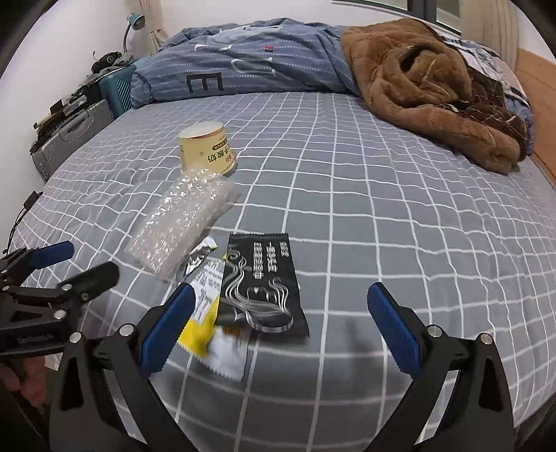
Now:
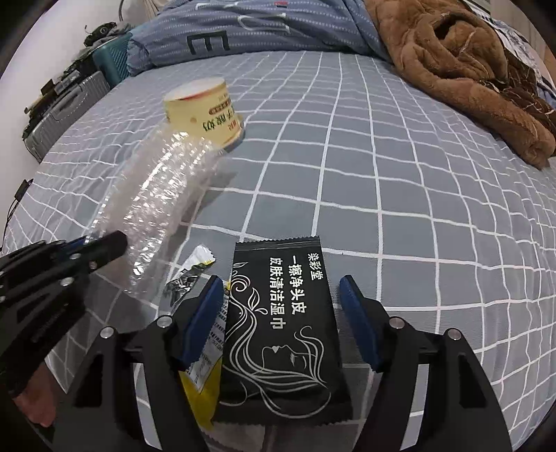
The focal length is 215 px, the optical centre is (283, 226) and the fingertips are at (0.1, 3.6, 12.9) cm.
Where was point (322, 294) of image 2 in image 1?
[288, 264]
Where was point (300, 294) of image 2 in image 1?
[274, 262]
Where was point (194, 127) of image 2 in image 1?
[202, 159]
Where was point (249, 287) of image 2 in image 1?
[239, 256]
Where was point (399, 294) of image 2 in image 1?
[346, 265]
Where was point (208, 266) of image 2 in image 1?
[212, 250]
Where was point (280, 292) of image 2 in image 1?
[260, 259]
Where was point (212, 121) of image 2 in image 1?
[214, 155]
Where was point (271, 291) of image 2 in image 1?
[254, 259]
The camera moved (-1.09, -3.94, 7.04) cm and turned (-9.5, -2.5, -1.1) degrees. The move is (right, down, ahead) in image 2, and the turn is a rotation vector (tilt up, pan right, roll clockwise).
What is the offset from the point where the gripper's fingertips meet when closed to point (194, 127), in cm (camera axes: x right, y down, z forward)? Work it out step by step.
Same point in image 1: (202, 159)
Lens distortion: too large to triangulate
Estimated depth ≈ 17.0 cm
Right of the camera ≈ -8.2 cm
Down from the camera ≈ -9.1 cm
Offset = (right, down, depth) - fingertips = (-8.2, -9.1, 17.0) - (0.1, 3.6, 12.9) = (-8.3, -12.7, 4.1) cm
Is that point where the fingertips would close? no
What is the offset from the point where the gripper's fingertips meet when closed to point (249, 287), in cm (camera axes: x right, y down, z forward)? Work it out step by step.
Same point in image 1: (239, 256)
Lens distortion: small
Without the rotation = (239, 256) rotated by (9.5, 2.5, 1.1) degrees = (249, 219)
Shift in y = 219 - 287 = -68 px
Pixels from centre = 219 - 226 = -7 px
Depth = (focal length * move down - pixels from centre * move ahead) / shift = (215 * (-3.94) - (-7) * 7.04) / (-68) = (-847.1 - (-49.28)) / (-68) = -797.82 / (-68) = 11.7 cm
Right of the camera = (x - centre x) * depth / focal length = (249 - 283) * 11.7 / 215 = -1.9 cm
Down from the camera = (y - centre y) * depth / focal length = (287 - 226) * 11.7 / 215 = 3.3 cm
Offset = (right, down, depth) - fingertips = (-1.9, 3.3, 11.7) - (0.1, 3.6, 12.9) = (-2.0, -0.3, -1.2) cm
Is that point where the fingertips would close? maybe
